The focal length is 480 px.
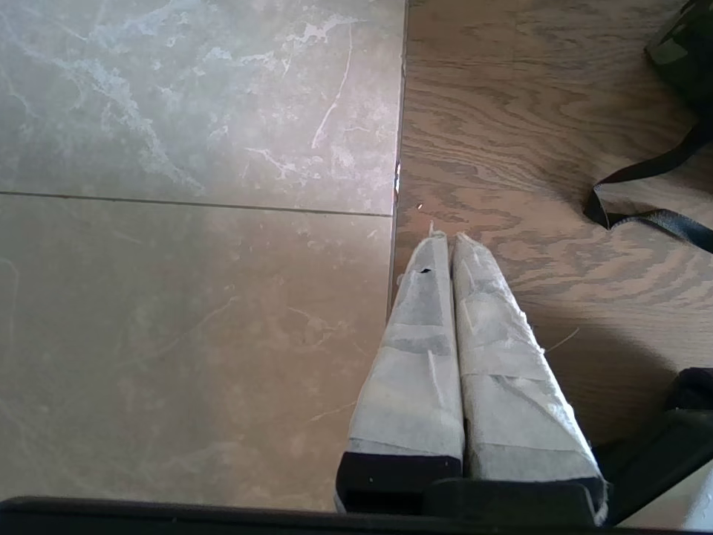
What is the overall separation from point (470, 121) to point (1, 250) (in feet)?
2.005

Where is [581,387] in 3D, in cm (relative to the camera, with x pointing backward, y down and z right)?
(-56.2, 14.9, 28.1)

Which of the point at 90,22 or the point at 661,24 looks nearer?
the point at 661,24

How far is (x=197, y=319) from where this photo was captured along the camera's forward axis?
2.020 ft

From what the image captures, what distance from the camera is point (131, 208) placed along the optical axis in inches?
24.38

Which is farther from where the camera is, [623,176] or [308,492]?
[308,492]

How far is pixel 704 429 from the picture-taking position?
328 millimetres

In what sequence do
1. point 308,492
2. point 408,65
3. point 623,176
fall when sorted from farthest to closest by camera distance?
point 308,492
point 408,65
point 623,176

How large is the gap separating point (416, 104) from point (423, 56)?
58mm

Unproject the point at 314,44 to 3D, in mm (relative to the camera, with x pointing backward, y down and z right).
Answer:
(-584, -269, -48)

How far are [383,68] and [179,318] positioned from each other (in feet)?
1.306

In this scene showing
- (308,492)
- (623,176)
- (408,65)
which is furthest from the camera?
(308,492)

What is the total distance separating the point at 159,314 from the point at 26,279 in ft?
0.584

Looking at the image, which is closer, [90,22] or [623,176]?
[623,176]

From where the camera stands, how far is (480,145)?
562mm

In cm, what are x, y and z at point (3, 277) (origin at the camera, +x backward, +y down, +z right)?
(-64.8, 1.3, -44.5)

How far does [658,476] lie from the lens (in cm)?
33.2

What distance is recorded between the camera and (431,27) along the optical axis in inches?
22.21

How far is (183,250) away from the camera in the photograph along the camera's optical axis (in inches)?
24.14

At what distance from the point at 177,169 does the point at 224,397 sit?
0.952 ft

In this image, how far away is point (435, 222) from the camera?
572mm

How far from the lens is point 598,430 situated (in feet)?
1.844

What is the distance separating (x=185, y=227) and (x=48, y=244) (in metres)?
0.179
